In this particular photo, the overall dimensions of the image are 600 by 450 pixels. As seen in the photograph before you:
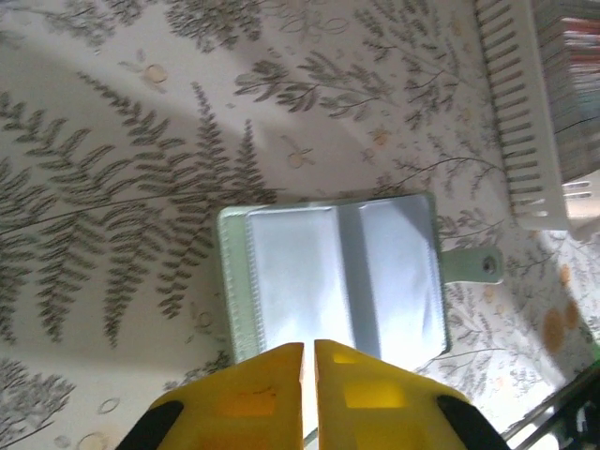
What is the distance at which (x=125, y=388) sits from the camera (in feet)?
0.447

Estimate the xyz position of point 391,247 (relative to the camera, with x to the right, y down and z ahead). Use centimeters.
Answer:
(4.8, 1.2, 20.0)

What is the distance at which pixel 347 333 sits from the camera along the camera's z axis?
178mm

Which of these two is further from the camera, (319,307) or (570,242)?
(570,242)

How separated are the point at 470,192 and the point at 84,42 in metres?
0.247

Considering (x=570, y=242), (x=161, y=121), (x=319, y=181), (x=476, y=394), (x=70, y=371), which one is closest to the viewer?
(x=70, y=371)

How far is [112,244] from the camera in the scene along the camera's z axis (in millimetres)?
138

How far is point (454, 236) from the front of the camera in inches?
9.95

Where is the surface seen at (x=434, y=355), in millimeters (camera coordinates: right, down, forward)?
(79, 78, 218)

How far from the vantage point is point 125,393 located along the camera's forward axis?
0.447 ft

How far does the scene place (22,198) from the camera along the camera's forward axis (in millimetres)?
124

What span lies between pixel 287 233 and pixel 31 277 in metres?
0.095

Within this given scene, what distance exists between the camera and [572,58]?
0.809 ft

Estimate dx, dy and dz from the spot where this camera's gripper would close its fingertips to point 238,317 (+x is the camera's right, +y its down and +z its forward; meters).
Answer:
(-0.027, 0.001, 0.047)

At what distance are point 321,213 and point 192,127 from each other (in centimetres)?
7.0

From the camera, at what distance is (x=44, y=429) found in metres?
0.123

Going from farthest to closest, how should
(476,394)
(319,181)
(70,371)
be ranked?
1. (476,394)
2. (319,181)
3. (70,371)

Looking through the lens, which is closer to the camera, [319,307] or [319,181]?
[319,307]

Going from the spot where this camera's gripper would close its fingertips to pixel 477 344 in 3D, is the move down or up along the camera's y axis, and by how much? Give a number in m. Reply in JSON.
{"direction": "down", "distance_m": 0.050}

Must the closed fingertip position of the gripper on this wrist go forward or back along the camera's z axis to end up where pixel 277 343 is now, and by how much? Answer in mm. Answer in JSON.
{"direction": "forward", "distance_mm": 58}

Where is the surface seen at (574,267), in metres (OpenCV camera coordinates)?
(0.265, 0.041, 0.354)

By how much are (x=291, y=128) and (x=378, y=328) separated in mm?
112

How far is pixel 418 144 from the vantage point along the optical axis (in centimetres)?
23.9

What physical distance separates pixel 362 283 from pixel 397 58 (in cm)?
14.9

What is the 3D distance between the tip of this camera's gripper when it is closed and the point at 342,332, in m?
0.086

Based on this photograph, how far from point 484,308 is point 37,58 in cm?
29.2

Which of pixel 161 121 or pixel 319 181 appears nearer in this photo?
pixel 161 121
